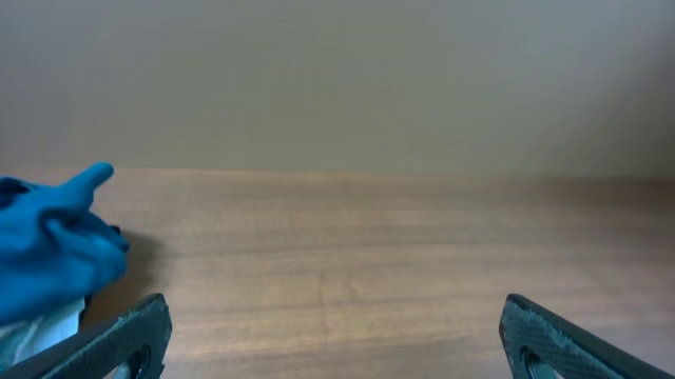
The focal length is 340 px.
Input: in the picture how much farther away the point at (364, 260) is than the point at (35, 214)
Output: ~17.1 centimetres.
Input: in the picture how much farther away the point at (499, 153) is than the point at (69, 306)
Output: ~42.9 centimetres.
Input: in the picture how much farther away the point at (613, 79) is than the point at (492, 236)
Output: ~13.4 centimetres.
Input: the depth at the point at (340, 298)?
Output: ~37.1 centimetres.
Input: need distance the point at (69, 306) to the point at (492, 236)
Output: ~51.0 centimetres.
